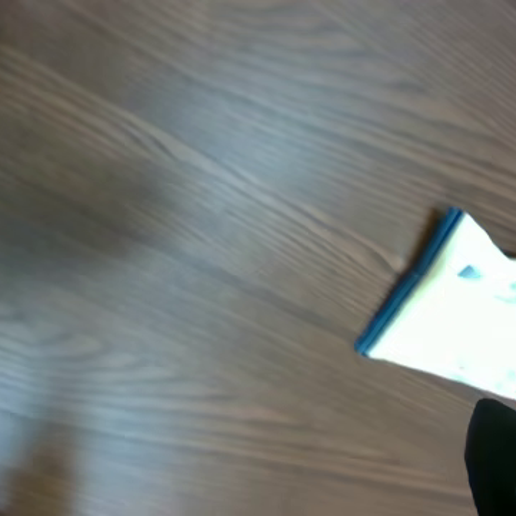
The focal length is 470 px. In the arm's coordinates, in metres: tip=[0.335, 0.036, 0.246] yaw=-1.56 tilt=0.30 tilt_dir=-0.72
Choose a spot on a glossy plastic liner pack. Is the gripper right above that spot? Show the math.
Glossy plastic liner pack: pixel (498, 321)
Where the gripper would land: (148, 224)
Gap right in the image ≈ 0.295 m
Gap up in the image ≈ -0.089 m
Image right, in the arm's axes = (cos(yaw), sin(yaw)) = (cos(-1.56), sin(-1.56)) = (0.011, -1.000)
Image up, in the arm's axes = (-sin(yaw), cos(yaw)) = (1.000, 0.011)
Move = gap right × image right + gap up × image up = 0.295 × (0.011, -1.000) + (-0.089) × (1.000, 0.011) = (-0.086, -0.296) m
Goal = tip + move = (0.335, 0.036) + (-0.086, -0.296) = (0.249, -0.260) m
Length of the move = √((-0.086)² + (-0.296)²) = 0.308 m
Lined up (within 0.02 m)? 0.308 ≥ 0.02, so no
